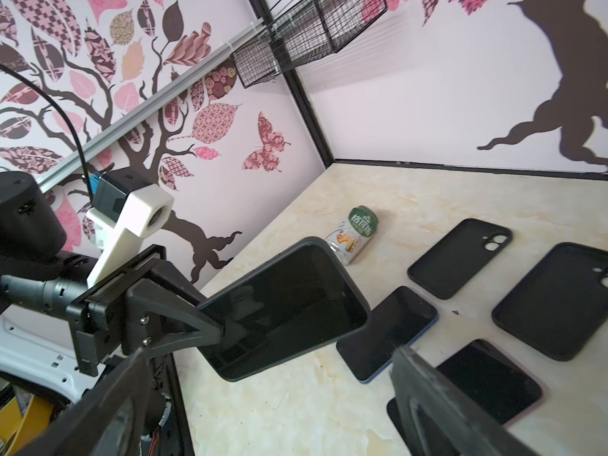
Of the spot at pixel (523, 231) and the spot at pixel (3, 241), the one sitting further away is the spot at pixel (523, 231).
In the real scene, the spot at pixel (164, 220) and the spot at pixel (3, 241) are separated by 5.3 inches, point to point.
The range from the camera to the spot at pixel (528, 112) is 19.4 inches.
